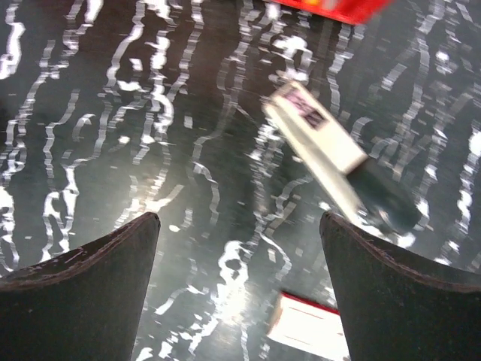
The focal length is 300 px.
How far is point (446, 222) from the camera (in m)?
0.268
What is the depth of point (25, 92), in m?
0.260
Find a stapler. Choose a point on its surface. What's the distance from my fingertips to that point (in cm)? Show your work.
Where the fingertips would meet: at (239, 222), depth ~ 14.9 cm
Stapler: at (361, 188), depth ~ 21.0 cm
Forward = object depth - fingertip depth = 21.0 - 14.9 = 6.1 cm
Right of the fingertips ~ 8.6 cm
Down from the fingertips ~ -1.6 cm
Total distance = sqrt(forward**2 + right**2 + down**2) = sqrt(6.1**2 + 8.6**2 + (-1.6)**2) = 10.7 cm
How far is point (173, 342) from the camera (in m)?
0.266
